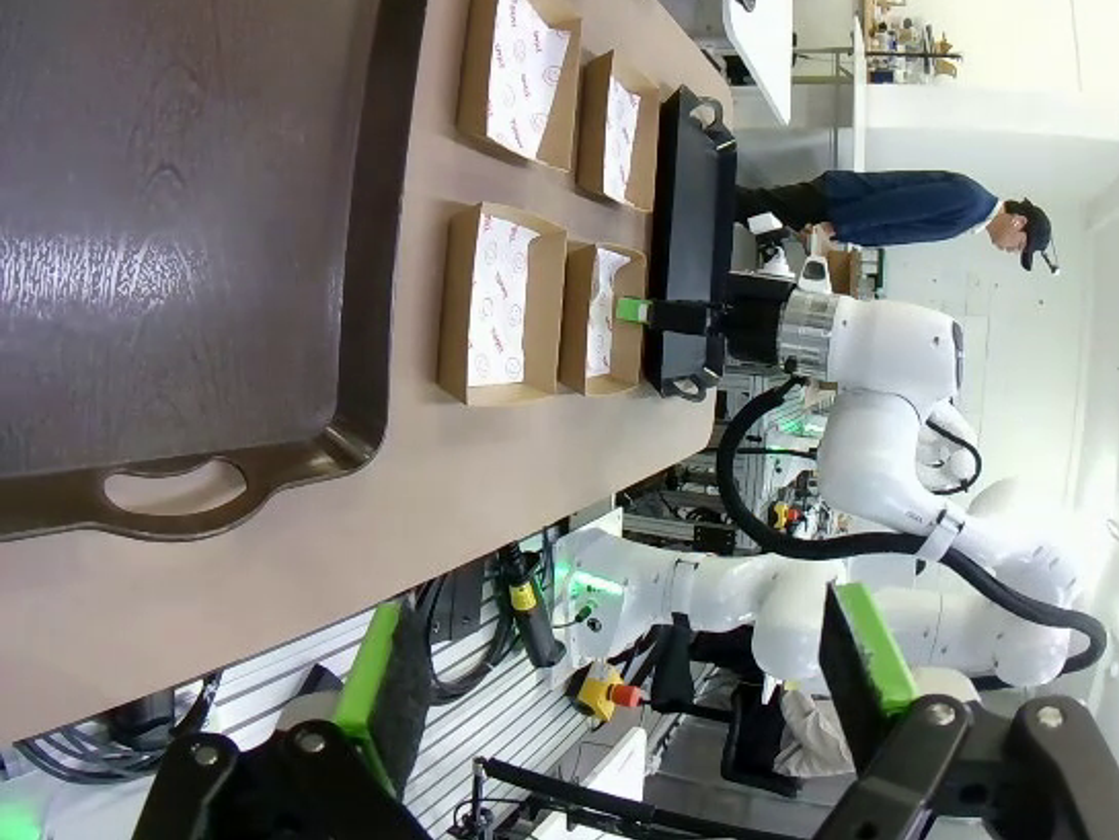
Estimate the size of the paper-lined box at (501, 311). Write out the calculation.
Actual size: about 15.7 cm
Opposite edges: (494, 402), (510, 208)
Size in pixels = sqrt((510 - 494)^2 + (402 - 208)^2) = 195 px
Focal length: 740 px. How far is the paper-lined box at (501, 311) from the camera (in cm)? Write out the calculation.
Depth = focal length * actual size / size in pixels = 740 * 15.7 / 195 = 59.6 cm
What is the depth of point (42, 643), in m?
0.233
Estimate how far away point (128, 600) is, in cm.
28.2
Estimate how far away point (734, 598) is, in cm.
102.1
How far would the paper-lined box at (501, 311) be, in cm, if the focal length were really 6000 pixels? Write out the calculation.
Depth = focal length * actual size / size in pixels = 6000 * 15.7 / 195 = 483.1 cm
